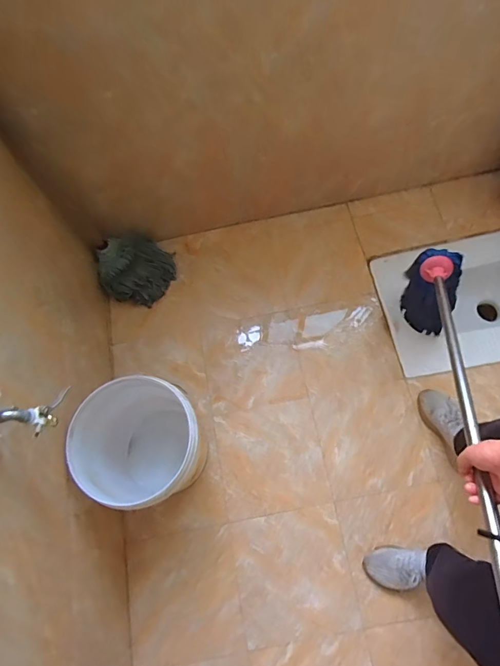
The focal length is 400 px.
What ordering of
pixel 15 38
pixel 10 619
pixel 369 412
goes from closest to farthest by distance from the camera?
pixel 10 619
pixel 15 38
pixel 369 412

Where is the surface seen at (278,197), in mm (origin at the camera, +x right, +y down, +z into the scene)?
(97, -458, 1360)

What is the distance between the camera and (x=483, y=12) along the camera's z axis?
0.93 metres

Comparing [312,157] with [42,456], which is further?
[312,157]

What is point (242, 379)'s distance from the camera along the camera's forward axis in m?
1.24

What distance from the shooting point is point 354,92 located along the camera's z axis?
1101 millimetres

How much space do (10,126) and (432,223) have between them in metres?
1.26

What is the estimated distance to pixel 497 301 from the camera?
4.530ft

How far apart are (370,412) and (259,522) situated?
1.437 ft

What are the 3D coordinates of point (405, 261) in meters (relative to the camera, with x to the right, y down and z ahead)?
(0.507, -0.234, 1.310)

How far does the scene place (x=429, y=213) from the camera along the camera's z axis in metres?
1.38

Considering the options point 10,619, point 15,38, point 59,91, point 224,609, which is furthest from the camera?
point 224,609

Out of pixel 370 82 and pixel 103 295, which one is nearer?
pixel 370 82

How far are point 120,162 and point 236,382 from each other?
0.70 metres

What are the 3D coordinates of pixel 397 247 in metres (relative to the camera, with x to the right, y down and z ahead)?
(0.504, -0.292, 1.372)

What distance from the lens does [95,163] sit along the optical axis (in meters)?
1.06

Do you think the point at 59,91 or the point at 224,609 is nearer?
the point at 59,91

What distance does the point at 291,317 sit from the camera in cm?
132.1

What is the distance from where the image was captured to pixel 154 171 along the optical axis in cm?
110.6

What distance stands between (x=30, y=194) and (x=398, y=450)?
1.22 m

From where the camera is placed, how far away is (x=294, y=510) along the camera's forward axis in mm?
1100

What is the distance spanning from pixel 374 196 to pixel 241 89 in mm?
638

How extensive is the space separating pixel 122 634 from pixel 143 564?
15.1 centimetres
